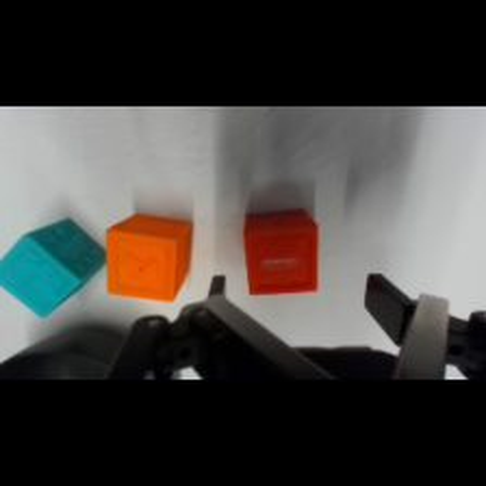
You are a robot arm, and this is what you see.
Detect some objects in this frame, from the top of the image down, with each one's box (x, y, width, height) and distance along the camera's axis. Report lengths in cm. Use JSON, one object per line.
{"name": "orange cube", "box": [245, 210, 74, 85], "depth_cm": 19.3}
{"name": "orange cube", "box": [106, 215, 87, 87], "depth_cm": 20.4}
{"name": "teal cube", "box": [0, 219, 106, 98], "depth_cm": 21.0}

